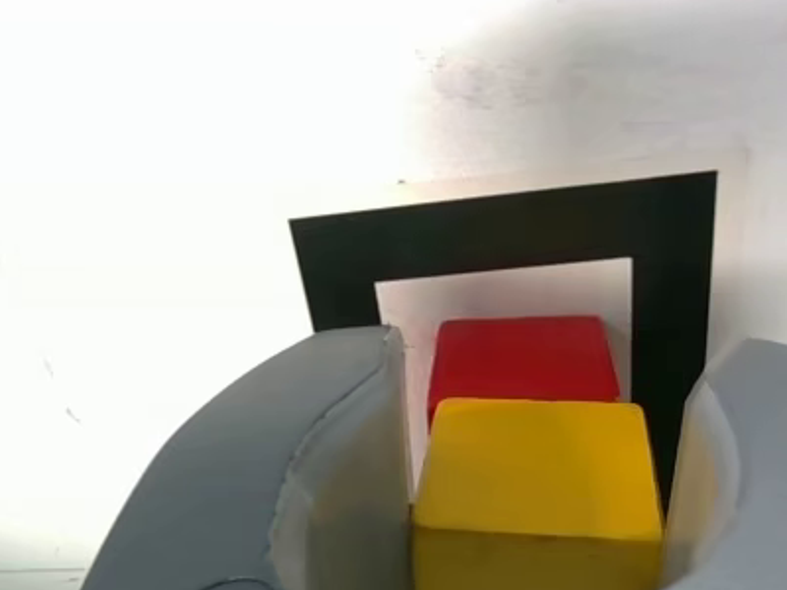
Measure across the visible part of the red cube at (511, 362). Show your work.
True size ≈ 4.0 cm
Endpoints: (431, 372), (610, 350)
Apparent size = √((610 − 431)² + (372 − 350)²) = 180 px
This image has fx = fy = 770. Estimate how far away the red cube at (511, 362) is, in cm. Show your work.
Distance from the camera = focal length × true size / apparent size = 770 × 4.0 / 180 = 17.1 cm
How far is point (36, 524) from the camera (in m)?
0.25
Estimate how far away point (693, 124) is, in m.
0.16
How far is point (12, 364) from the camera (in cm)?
21.5
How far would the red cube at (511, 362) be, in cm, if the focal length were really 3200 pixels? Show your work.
Distance from the camera = focal length × true size / apparent size = 3200 × 4.0 / 180 = 71.1 cm
